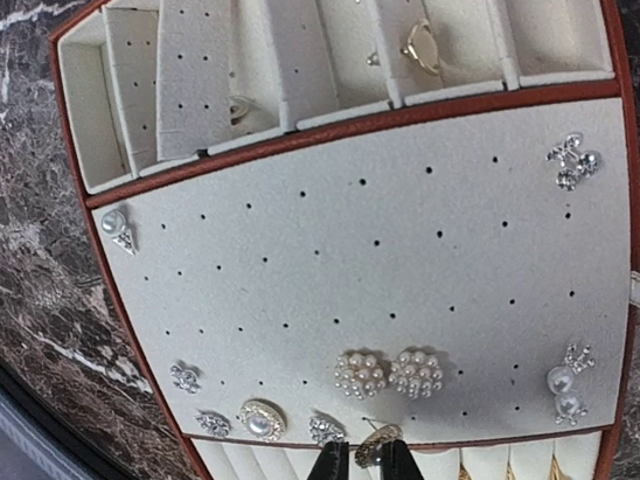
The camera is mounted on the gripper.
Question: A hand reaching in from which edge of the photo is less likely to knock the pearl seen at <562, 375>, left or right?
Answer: left

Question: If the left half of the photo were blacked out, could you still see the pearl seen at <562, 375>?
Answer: yes

